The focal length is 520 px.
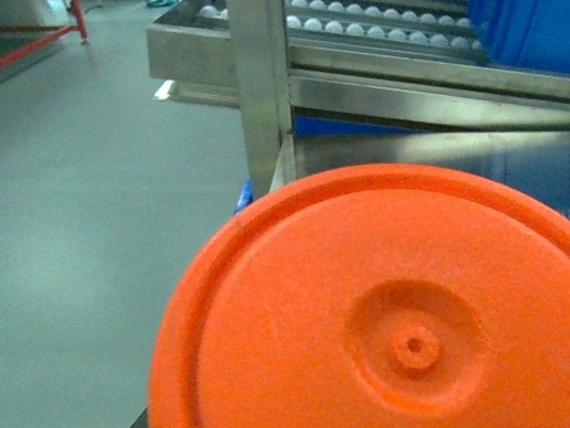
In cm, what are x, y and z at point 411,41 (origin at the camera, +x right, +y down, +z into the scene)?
(21.6, -29.4, 86.7)

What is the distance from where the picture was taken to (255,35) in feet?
2.034

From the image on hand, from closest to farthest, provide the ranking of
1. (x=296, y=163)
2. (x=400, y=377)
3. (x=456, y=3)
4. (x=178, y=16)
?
1. (x=400, y=377)
2. (x=296, y=163)
3. (x=178, y=16)
4. (x=456, y=3)

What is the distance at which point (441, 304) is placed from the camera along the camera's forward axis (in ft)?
0.254

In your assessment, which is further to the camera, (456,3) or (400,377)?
(456,3)

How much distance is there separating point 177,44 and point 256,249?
0.657 meters

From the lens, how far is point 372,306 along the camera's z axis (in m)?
0.079

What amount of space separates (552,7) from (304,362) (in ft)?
2.431

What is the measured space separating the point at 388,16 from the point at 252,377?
1025 millimetres

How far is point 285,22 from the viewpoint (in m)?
0.631

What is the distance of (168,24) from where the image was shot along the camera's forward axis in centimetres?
69.9

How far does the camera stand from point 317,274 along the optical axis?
0.267 ft

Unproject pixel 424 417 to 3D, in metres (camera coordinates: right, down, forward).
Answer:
(0.019, 0.028, 0.071)

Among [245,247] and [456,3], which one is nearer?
[245,247]

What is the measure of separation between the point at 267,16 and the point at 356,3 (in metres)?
0.507

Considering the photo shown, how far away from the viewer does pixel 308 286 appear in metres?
0.081

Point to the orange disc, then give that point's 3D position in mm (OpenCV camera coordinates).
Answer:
[422,342], at (20, 19, 75)

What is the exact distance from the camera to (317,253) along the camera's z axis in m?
0.083
